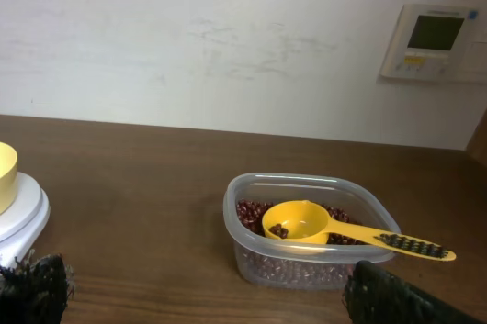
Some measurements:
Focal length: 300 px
(1) Should the hand be moved left or right to match up with the yellow scoop?
Solution: right
(2) lateral offset of the container near (308,266) from the gripper fingers, in m? Roughly is fine.
Solution: right 0.09 m
(3) tcp to the container near (308,266) along the approach axis, how far
I need it in m. Roughly is fine.
Solution: ~0.13 m
(4) How much does the wrist need to advance for the fingertips to be even with the yellow scoop, in m? Roughly is fine.
Solution: ~0.19 m
